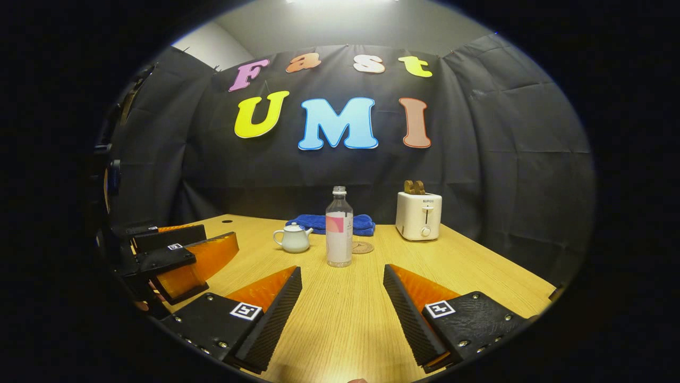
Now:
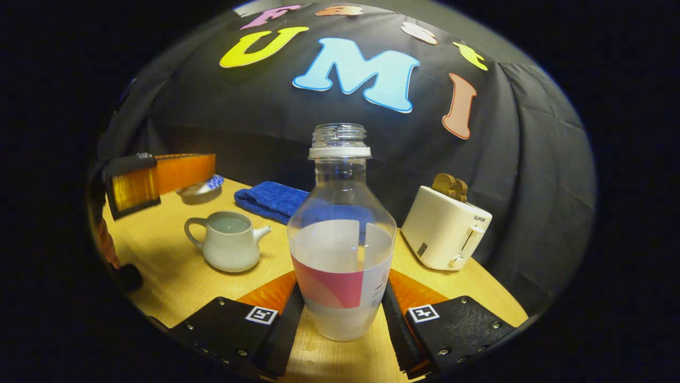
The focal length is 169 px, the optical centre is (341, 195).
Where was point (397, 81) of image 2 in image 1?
[362, 125]
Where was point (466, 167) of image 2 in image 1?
[436, 167]
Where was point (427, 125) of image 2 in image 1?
[392, 150]
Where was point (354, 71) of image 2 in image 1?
[333, 127]
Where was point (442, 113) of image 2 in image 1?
[401, 135]
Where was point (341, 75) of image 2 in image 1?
[326, 133]
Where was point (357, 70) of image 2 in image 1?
[335, 126]
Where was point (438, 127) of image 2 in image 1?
[402, 148]
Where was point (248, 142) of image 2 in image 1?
[282, 190]
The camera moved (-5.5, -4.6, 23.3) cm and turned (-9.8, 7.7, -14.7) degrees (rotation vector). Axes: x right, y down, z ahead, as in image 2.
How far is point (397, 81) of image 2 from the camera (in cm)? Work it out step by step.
Same point in image 1: (362, 125)
Lens distortion: too large to triangulate
Depth ~ 33.6 cm
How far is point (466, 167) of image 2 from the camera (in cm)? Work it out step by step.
Same point in image 1: (436, 167)
Lens distortion: too large to triangulate
Depth ~ 42.1 cm
